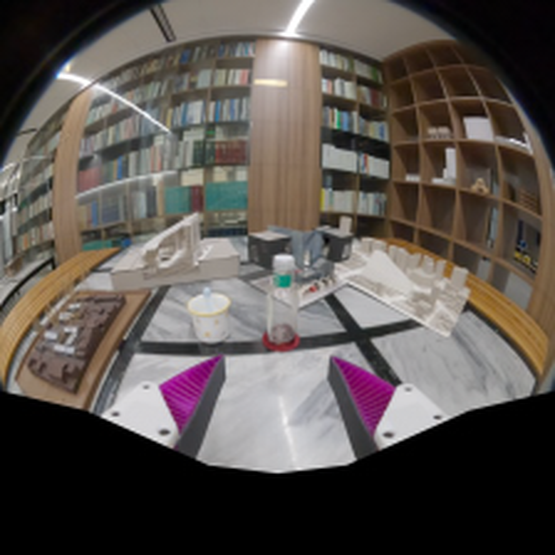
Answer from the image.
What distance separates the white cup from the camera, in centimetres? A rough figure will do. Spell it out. forty-six centimetres
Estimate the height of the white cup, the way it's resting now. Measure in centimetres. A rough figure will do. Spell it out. nine centimetres
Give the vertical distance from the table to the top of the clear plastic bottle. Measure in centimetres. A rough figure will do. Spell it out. twenty-one centimetres
